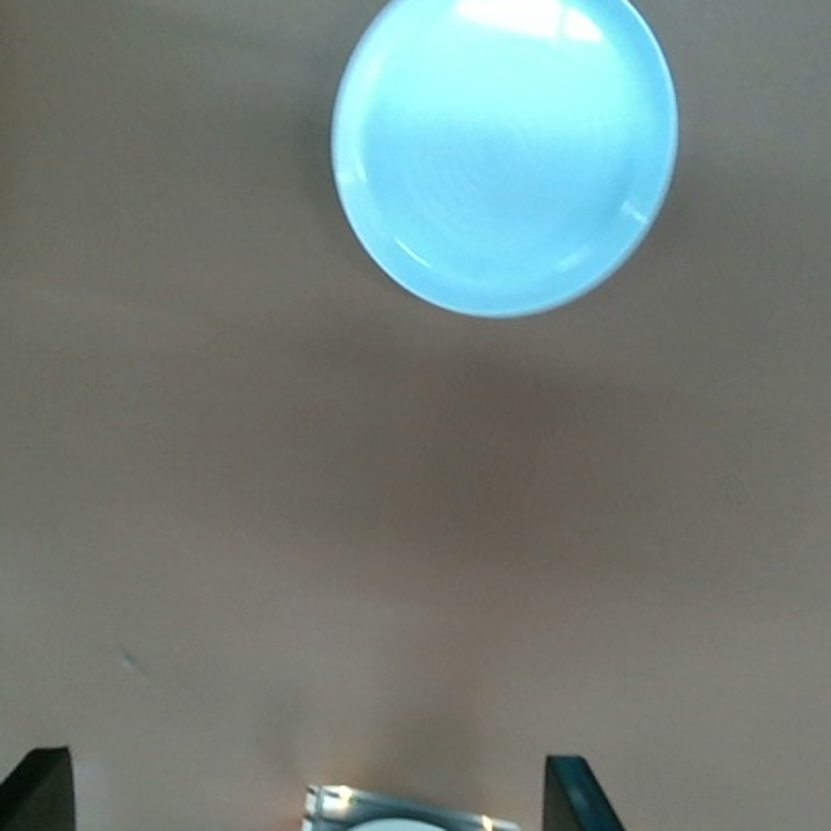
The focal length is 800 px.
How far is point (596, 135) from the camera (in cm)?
44.1
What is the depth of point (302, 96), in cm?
45.7
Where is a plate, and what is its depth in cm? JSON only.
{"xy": [503, 118], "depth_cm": 44.5}
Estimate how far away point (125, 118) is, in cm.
47.5
